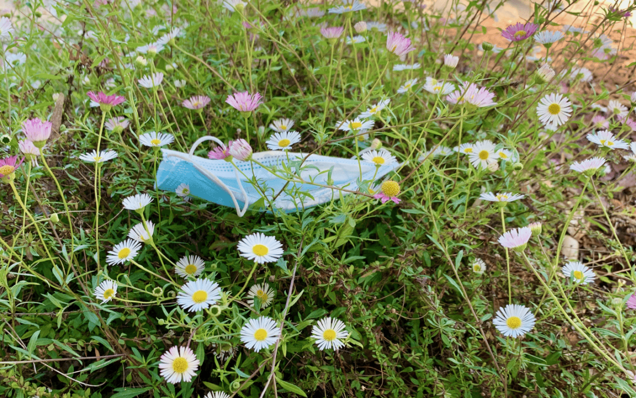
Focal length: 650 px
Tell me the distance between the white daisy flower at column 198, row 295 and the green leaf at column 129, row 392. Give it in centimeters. 7.6
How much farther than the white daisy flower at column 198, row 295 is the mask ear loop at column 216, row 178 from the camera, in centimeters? 5.8
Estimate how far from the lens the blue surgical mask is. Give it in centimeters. 41.2
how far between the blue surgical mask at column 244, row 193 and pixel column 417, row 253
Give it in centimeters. 12.6
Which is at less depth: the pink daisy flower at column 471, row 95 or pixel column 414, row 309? pink daisy flower at column 471, row 95
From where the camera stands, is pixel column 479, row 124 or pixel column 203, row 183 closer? pixel column 203, row 183
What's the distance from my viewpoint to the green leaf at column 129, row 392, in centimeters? 37.4
